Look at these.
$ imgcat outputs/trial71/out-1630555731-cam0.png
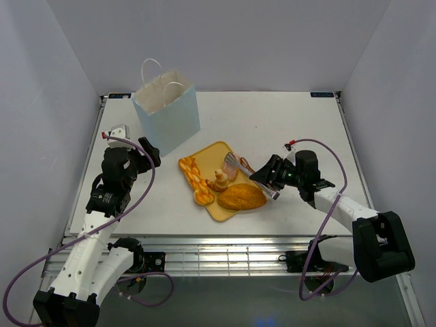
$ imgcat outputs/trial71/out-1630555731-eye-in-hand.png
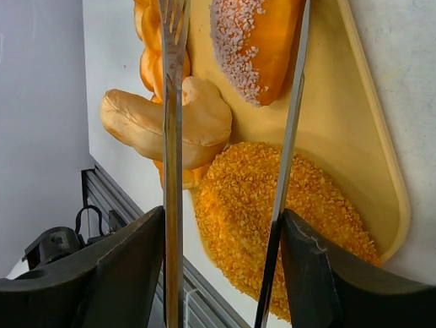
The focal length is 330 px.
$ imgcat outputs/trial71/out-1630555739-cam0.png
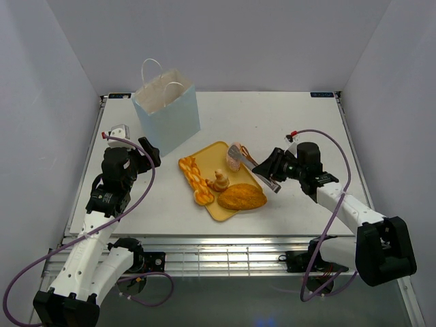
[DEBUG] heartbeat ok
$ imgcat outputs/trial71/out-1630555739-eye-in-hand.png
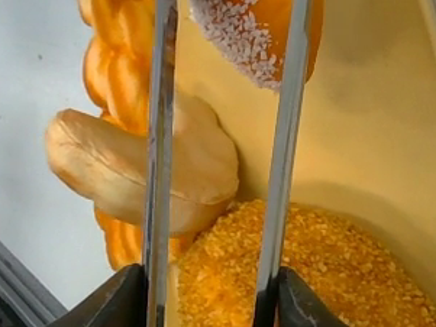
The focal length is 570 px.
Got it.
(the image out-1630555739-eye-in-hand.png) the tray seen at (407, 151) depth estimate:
235mm.
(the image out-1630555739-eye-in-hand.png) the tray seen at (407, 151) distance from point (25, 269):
471mm.
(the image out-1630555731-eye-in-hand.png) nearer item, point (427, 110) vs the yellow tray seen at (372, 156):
Point (427, 110).
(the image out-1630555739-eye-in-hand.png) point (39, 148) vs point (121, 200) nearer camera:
Point (121, 200).
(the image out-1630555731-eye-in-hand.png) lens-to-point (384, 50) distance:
173mm.
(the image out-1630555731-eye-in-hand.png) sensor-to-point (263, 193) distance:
181mm.
